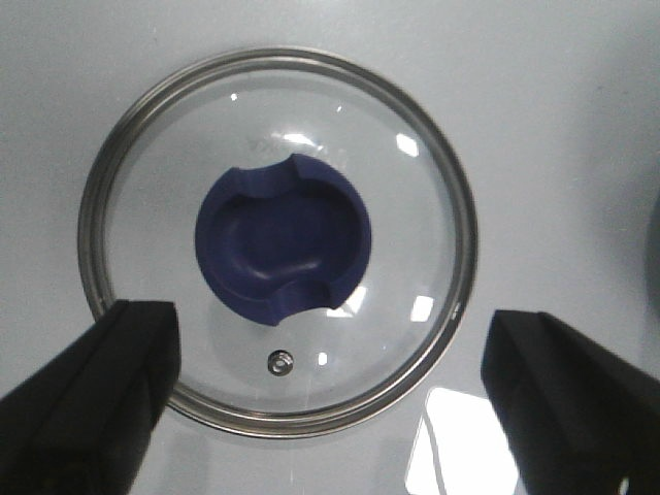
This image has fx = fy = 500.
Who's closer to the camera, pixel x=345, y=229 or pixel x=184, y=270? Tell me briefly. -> Pixel x=345, y=229, it seems.
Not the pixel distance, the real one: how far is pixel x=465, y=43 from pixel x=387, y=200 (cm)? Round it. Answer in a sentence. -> The distance is about 8 cm.
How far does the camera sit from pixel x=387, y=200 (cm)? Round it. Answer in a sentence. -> Its depth is about 23 cm.
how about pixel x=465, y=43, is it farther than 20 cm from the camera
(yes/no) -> Yes
